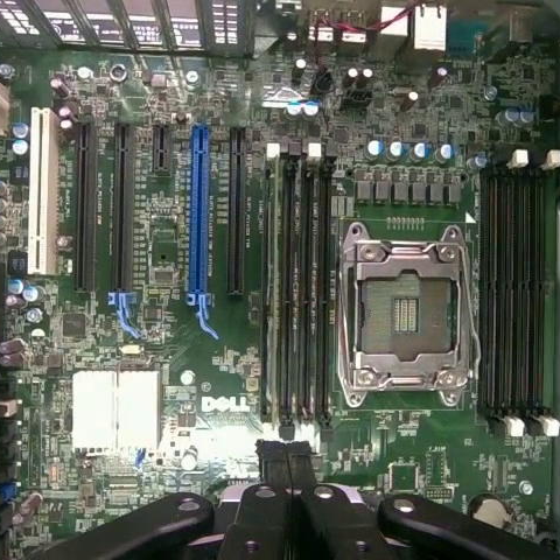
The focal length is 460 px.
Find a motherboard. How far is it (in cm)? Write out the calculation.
Pixel: (229, 253)
Opposite edges: (8, 304), (552, 288)
Apparent span = sqrt((552 - 8)^2 + (304 - 288)^2) = 544 px
True span: about 30.3 cm
Distance from the camera = focal length * true span / apparent span = 460 * 30.3 / 544 = 25.6 cm
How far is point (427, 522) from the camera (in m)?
0.089
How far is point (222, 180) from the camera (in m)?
0.255
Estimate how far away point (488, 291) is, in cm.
26.2
